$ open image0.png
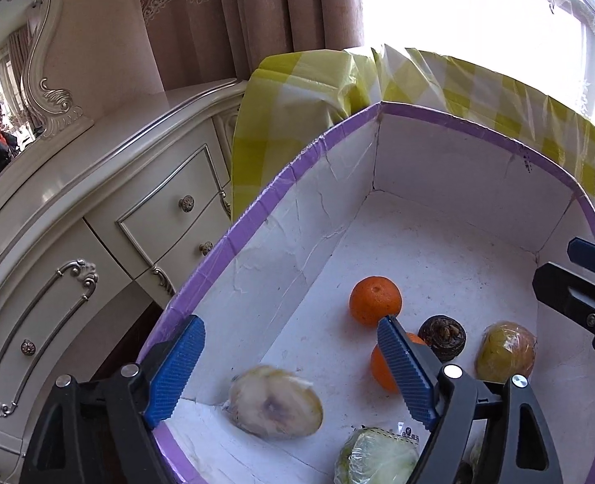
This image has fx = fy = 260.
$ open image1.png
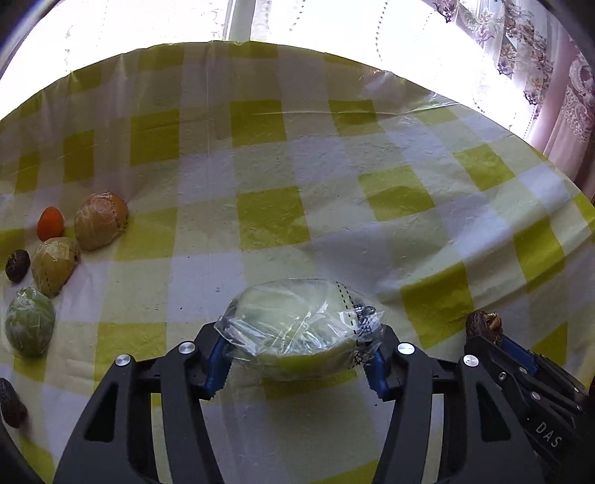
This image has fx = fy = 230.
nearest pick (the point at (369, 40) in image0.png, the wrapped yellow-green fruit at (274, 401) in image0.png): wrapped yellow-green fruit at (274, 401) in image0.png
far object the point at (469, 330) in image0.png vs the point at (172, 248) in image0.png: point at (172, 248) in image0.png
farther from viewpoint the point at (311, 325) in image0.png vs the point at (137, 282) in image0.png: point at (137, 282) in image0.png
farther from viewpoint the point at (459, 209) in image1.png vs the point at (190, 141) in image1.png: point at (190, 141) in image1.png
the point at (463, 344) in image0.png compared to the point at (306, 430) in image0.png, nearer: point at (306, 430) in image0.png
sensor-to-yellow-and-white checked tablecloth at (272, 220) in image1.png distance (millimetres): 193
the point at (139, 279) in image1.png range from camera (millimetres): 143
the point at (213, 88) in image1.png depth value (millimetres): 192
